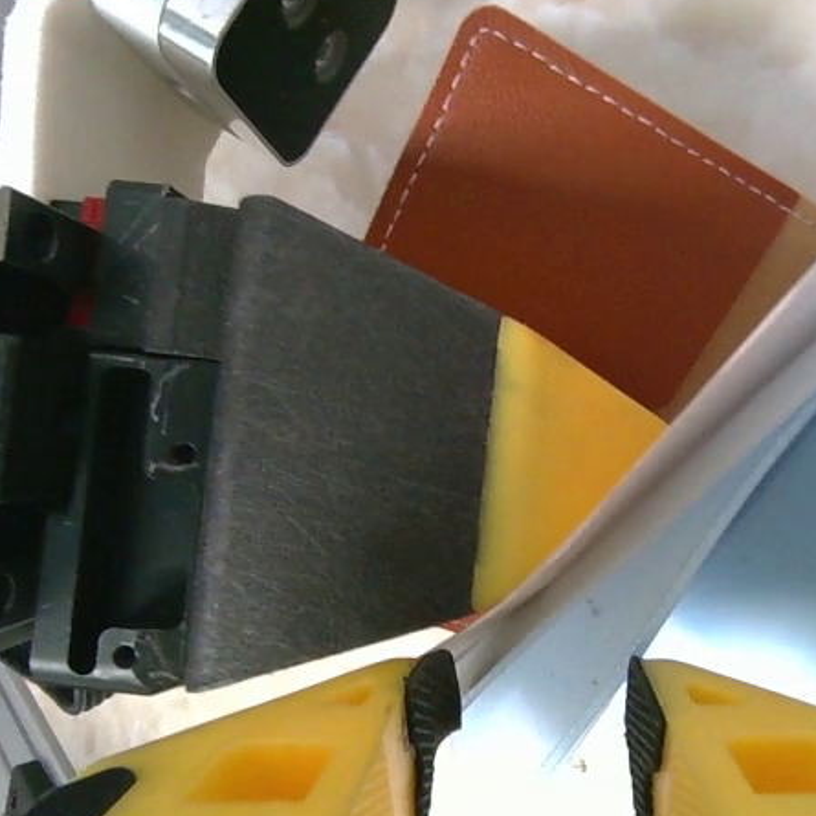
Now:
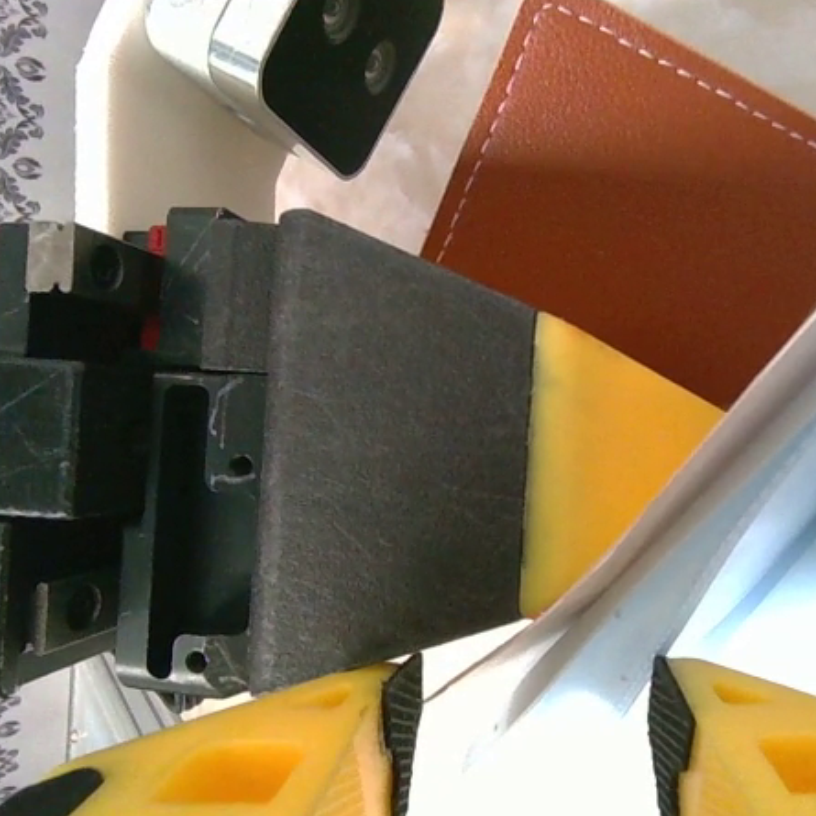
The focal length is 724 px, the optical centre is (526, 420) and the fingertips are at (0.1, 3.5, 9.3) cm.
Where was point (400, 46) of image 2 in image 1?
[352, 37]
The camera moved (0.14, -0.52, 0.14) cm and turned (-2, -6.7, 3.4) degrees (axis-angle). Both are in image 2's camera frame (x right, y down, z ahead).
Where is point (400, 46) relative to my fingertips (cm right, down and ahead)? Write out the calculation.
In image 1: (352, 37)
Lens distortion: small
Without the rotation = (352, 37) rotated by (2, 6.7, -3.4) degrees = (414, 22)
Disparity in y = 22 − 46 = -24 px
Pixels from centre = 22 − 420 = -398 px
Depth = (focal length × move down − pixels from centre × move ahead) / disparity = (724 × (-0.52) − (-398) × 0.14) / (-24) = (-376.48 − (-55.72)) / (-24) = -320.76 / (-24) = 13.4 cm
Right of the camera = (x − centre x) × depth / focal length = (400 − 526) × 13.4 / 724 = -2.3 cm
Down from the camera = (y − centre y) × depth / focal length = (46 − 420) × 13.4 / 724 = -6.9 cm
Offset = (right, down, depth) − fingertips = (-2.3, -6.9, 13.4) − (0.1, 3.5, 9.3) = (-2.4, -10.4, 4.1) cm
If I closed now, would that point be between the fingertips? no
